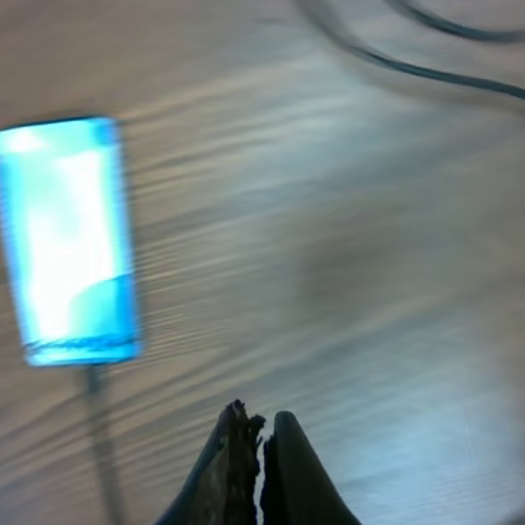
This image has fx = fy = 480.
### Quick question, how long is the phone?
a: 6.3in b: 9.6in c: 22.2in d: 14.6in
a

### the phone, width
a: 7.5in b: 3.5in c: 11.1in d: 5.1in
b

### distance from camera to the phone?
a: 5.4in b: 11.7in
b

